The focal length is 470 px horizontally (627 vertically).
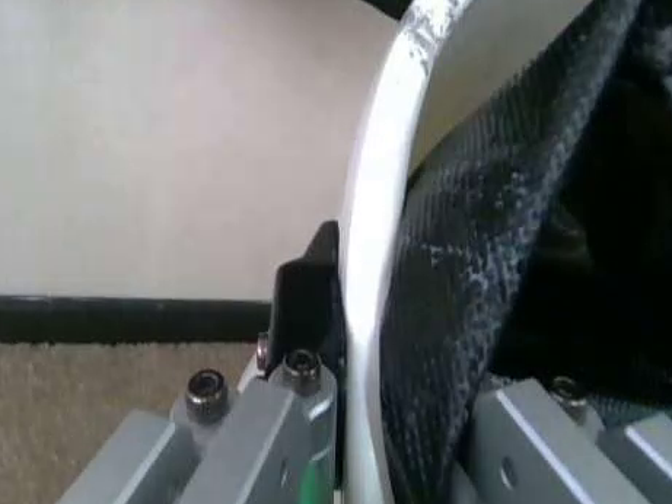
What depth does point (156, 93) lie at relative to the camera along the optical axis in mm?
360

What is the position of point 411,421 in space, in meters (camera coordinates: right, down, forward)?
(0.014, 0.024, 0.090)

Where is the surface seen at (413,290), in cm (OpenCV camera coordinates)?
(1.6, 0.6, 9.8)

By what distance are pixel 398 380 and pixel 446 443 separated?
0.043 ft

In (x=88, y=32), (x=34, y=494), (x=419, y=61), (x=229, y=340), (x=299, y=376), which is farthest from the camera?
(x=229, y=340)

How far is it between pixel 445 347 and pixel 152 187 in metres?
0.37

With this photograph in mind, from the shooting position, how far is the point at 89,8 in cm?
30.7

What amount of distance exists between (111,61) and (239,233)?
0.597 feet

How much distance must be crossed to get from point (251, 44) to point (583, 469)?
0.34m

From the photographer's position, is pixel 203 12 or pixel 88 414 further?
pixel 88 414

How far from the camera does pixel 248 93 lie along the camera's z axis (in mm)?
386

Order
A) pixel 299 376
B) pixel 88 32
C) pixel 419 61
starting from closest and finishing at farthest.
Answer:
1. pixel 299 376
2. pixel 419 61
3. pixel 88 32

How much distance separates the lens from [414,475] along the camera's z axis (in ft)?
0.29

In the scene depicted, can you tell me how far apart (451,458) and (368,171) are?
1.87 inches

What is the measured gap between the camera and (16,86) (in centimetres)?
32.1

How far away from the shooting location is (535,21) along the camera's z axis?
0.15 metres

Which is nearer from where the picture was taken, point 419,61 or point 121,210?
point 419,61

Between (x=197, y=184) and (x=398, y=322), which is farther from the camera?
(x=197, y=184)

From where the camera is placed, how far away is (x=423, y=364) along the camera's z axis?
0.298 ft

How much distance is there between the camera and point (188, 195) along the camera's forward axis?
0.43 m

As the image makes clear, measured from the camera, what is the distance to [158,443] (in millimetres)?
72

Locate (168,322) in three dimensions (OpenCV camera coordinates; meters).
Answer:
(-0.187, 0.059, 0.516)
